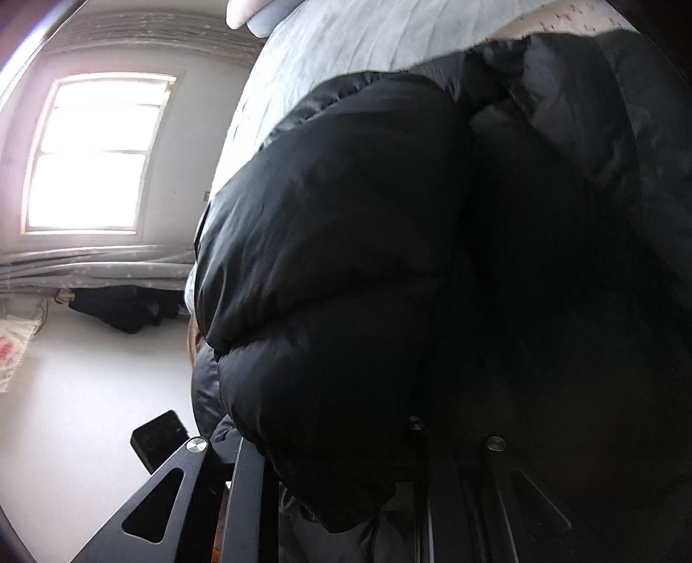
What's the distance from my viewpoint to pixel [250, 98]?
31.2 inches
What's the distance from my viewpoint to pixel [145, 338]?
62.4 inches
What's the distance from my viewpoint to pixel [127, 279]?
57.6 inches
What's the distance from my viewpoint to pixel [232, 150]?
34.6 inches
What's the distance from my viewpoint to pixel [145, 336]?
63.0 inches
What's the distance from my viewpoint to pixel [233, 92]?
57.9 inches
